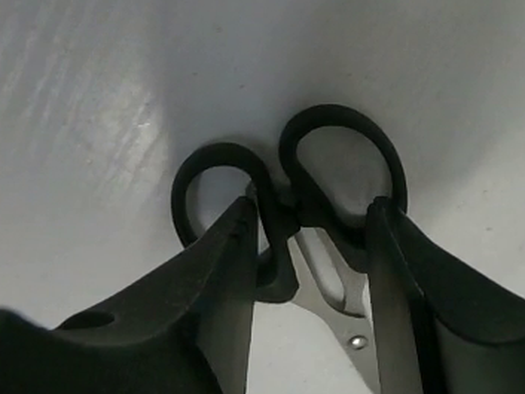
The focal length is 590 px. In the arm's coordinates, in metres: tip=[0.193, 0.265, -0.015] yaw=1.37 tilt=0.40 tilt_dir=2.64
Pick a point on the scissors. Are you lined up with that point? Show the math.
Scissors: at (296, 207)
Where the gripper would land: (310, 214)
Offset right in the image ~ -0.004 m
Offset up in the image ~ 0.002 m
Image right, in the arm's axes = (cos(yaw), sin(yaw)) = (cos(1.37), sin(1.37)) = (0.199, 0.980)
Image up, in the arm's axes = (-sin(yaw), cos(yaw)) = (-0.980, 0.199)
Move = offset right * image right + offset up * image up = -0.004 * (0.199, 0.980) + 0.002 * (-0.980, 0.199) = (-0.003, -0.004) m
Target = tip + move = (0.193, 0.265) + (-0.003, -0.004) = (0.190, 0.261) m
Length of the move = sqrt((-0.003)**2 + (-0.004)**2) = 0.005 m
Lined up (within 0.02 m)? 0.005 < 0.02, so yes
